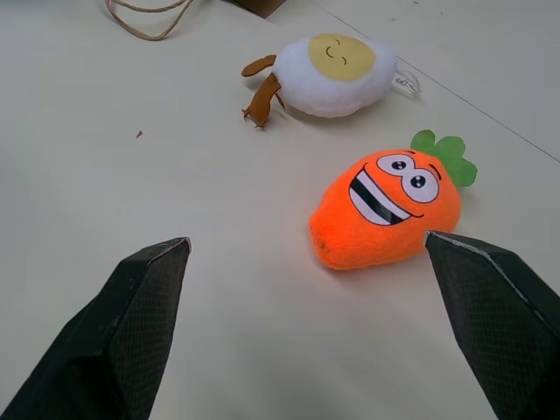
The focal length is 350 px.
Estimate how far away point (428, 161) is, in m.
0.20
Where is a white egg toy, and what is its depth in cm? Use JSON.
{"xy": [329, 74], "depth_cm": 23.0}
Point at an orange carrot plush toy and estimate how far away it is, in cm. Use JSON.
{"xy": [372, 219], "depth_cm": 18.4}
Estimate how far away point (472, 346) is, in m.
0.08
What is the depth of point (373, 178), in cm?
19.2
